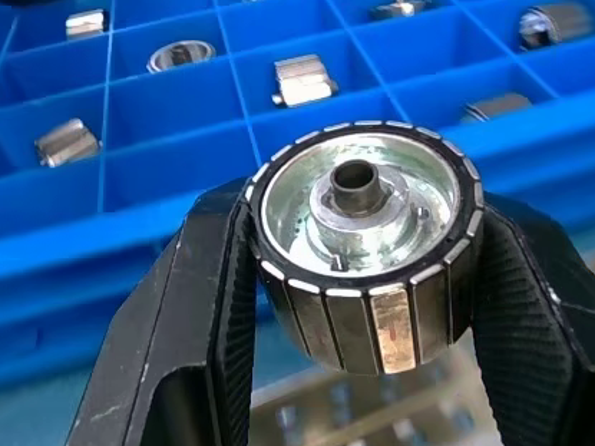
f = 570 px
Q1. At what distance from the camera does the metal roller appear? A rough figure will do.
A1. 8 cm

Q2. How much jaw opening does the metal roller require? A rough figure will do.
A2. 3 cm

